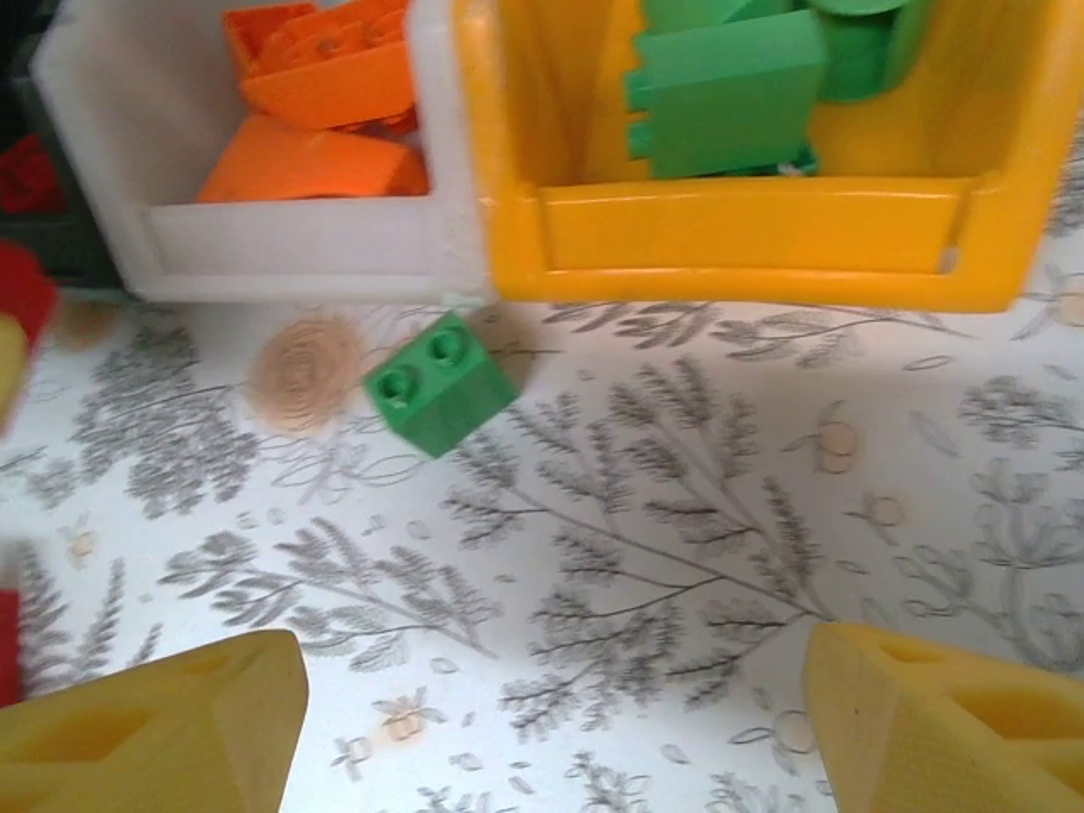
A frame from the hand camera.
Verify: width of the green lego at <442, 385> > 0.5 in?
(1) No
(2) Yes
2
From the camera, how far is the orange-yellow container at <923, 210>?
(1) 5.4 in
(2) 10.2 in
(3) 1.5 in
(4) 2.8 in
1
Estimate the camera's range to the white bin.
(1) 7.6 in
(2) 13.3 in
1
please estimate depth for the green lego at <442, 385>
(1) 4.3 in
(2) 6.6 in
2
